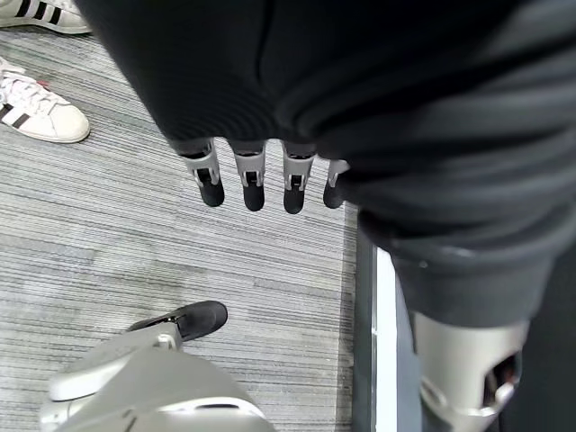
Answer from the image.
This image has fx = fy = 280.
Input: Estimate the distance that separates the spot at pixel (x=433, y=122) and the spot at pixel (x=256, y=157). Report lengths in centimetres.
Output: 11.6cm
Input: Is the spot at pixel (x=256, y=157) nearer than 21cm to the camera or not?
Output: Yes
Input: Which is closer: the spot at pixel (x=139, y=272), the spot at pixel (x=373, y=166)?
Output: The spot at pixel (x=373, y=166)
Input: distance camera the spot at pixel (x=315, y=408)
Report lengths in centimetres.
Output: 64.5cm
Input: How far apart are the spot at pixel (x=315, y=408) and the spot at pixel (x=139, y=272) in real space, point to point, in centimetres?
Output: 48.7cm
